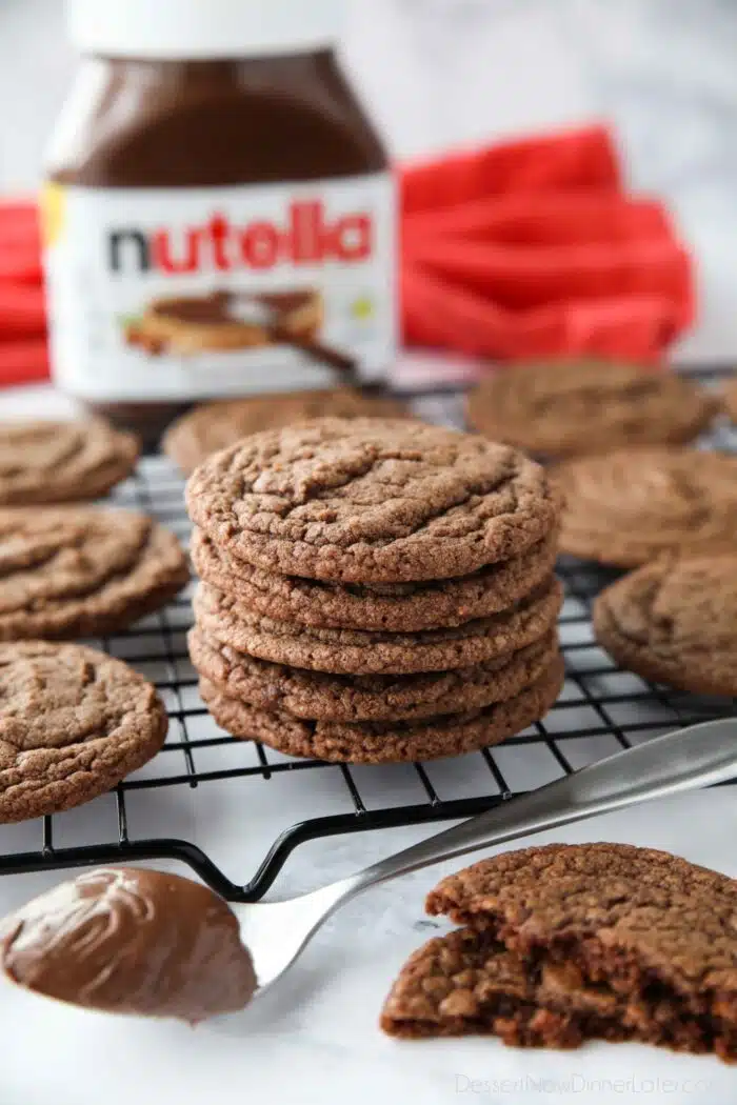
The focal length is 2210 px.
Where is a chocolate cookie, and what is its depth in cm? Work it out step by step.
Position in the image: (373, 502)
Edge pixels: (186, 499), (555, 505)
Span in pixels = √((555 − 186)² + (505 − 499)²) = 369 px
Real span ≈ 7.2 cm
Depth = focal length × real span ÷ span in pixels = 2210 × 7.2 ÷ 369 = 43.1 cm
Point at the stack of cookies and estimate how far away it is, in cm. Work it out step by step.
Position in the image: (376, 591)
Edge pixels: (194, 558), (555, 621)
Span in pixels = √((555 − 194)² + (621 − 558)²) = 366 px
Real span ≈ 7.1 cm
Depth = focal length × real span ÷ span in pixels = 2210 × 7.1 ÷ 366 = 42.9 cm
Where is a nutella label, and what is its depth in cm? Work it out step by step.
Position in the image: (219, 286)
Edge pixels: (50, 300), (395, 277)
Span in pixels = √((395 − 50)² + (300 − 277)²) = 346 px
Real span ≈ 9.2 cm
Depth = focal length × real span ÷ span in pixels = 2210 × 9.2 ÷ 346 = 58.8 cm
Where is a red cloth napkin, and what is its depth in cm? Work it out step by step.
Position in the image: (539, 256)
Edge pixels: (402, 228), (692, 284)
Span in pixels = √((692 − 402)² + (284 − 228)²) = 295 px
Real span ≈ 9.2 cm
Depth = focal length × real span ÷ span in pixels = 2210 × 9.2 ÷ 295 = 68.9 cm
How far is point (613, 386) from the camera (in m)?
0.60
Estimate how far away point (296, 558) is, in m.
0.42
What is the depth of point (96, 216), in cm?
57.2
